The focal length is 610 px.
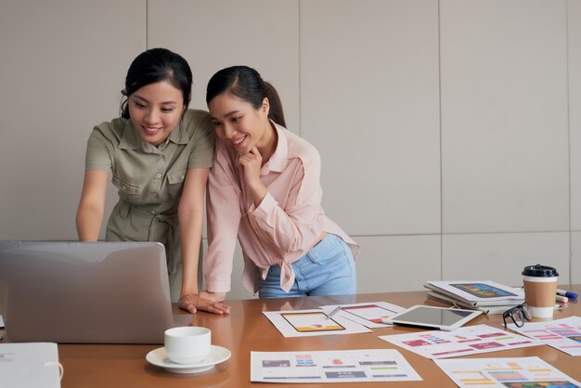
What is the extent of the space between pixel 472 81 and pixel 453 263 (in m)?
1.09

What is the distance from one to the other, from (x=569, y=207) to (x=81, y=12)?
10.0ft

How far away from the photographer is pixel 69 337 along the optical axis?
4.46 feet

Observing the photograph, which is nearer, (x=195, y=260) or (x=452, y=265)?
(x=195, y=260)

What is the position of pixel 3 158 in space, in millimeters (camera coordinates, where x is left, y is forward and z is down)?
(1430, 3049, -178)

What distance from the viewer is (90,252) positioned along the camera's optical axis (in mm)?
1269

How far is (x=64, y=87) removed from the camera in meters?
3.10

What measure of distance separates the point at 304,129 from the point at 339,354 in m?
2.21

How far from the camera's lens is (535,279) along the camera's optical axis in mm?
1641

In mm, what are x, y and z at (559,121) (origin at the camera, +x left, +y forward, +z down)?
(-1663, 3789, -451)

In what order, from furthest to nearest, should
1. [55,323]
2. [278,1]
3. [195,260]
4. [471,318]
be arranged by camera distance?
[278,1] > [195,260] > [471,318] > [55,323]

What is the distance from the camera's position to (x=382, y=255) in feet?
11.6

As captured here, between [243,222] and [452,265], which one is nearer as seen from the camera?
[243,222]

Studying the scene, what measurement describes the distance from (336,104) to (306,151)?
1.42m

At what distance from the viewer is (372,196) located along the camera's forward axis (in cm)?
352

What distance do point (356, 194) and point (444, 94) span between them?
2.62 feet

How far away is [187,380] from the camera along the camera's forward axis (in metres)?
1.14

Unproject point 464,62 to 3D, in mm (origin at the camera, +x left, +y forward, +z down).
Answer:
(-1033, 3633, -779)

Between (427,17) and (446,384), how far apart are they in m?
2.85

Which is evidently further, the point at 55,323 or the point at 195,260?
the point at 195,260

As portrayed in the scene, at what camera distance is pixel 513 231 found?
375cm

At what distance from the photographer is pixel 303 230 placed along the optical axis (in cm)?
201

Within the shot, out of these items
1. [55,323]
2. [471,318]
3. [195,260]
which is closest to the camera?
[55,323]
